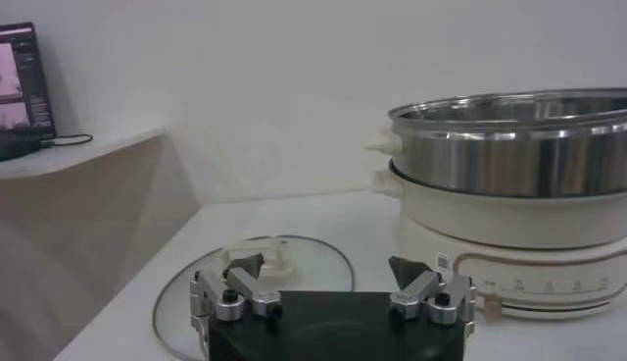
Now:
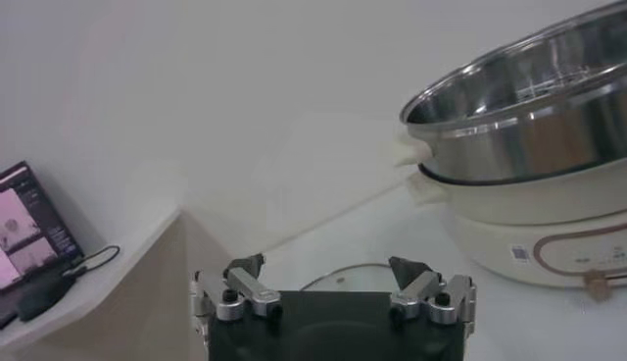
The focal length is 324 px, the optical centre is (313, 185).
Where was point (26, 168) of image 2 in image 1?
[32, 30]
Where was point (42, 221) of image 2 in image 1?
[27, 87]
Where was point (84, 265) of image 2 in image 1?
[53, 141]
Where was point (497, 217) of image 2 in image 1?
[438, 224]
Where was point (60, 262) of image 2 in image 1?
[29, 132]
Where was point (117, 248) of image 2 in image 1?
[90, 137]
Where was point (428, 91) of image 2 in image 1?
[423, 106]
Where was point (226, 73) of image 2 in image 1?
[257, 20]
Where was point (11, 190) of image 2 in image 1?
[8, 45]
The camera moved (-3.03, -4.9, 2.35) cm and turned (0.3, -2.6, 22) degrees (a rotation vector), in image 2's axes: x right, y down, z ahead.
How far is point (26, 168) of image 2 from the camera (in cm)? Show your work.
Match in image 1: (32, 30)
Lens distortion: small
Corrected for the turn = (32, 30) rotated by (-0.3, 2.6, -22) degrees = (22, 147)
Disparity in y = 147 - 168 = -21 px
Pixels from centre = 147 - 185 = -38 px
Depth = (focal length * move down - pixels from centre * move ahead) / disparity = (324 * (-4.9) - (-38) * 2.35) / (-21) = (-1587.6 - (-89.3)) / (-21) = -1498.3 / (-21) = 71.3 cm
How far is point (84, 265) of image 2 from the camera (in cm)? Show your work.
Match in image 1: (53, 141)
Lens distortion: small
Corrected for the turn = (53, 141) rotated by (-0.3, 2.6, -22) degrees = (79, 239)
Disparity in y = 239 - 265 = -26 px
Pixels from centre = 239 - 185 = 54 px
Depth = (focal length * move down - pixels from centre * move ahead) / disparity = (324 * (-4.9) - 54 * 2.35) / (-26) = (-1587.6 - 126.9) / (-26) = -1714.5 / (-26) = 65.9 cm
